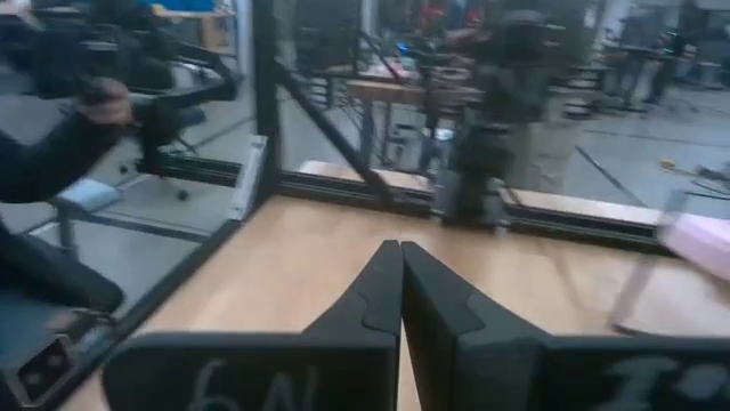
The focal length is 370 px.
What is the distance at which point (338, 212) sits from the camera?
2.075 feet

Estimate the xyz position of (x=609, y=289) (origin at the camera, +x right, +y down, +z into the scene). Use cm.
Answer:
(33.0, 11.4, 49.6)

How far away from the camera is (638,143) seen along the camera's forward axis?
3.65 m

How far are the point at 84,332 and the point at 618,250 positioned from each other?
709 mm

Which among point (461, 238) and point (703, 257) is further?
point (461, 238)

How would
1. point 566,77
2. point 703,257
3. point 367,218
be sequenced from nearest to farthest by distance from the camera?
point 703,257 < point 566,77 < point 367,218

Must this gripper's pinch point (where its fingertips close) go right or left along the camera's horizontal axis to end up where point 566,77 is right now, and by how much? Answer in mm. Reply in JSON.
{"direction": "right", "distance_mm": 212}

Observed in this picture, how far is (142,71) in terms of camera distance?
617 millimetres

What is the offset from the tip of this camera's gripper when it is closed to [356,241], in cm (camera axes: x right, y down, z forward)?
(-2.2, 3.6, 45.0)

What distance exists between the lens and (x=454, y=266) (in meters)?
0.52

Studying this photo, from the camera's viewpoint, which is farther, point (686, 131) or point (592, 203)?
point (686, 131)

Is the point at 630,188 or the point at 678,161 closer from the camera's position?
the point at 630,188

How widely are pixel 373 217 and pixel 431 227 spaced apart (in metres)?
0.10

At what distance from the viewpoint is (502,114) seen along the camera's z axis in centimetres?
40.6

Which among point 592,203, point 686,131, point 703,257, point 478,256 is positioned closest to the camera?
point 703,257

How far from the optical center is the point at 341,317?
0.209 feet

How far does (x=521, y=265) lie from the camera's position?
1.750ft

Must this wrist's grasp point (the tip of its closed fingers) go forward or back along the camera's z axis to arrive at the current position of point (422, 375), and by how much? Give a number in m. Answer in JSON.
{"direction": "back", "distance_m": 0.026}

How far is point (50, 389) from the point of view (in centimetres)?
29.9

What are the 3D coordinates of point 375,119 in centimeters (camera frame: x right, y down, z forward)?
(5.9, -42.8, 187.0)

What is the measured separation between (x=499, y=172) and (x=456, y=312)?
1.823 ft

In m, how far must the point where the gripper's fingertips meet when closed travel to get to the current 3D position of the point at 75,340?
0.36

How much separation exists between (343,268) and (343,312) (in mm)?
436

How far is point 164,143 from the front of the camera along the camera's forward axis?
2.307 ft

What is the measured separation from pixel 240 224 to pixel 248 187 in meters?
0.07

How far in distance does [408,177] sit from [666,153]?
381.1 centimetres

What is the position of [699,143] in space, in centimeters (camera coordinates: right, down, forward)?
(315.1, -57.5, 346.0)
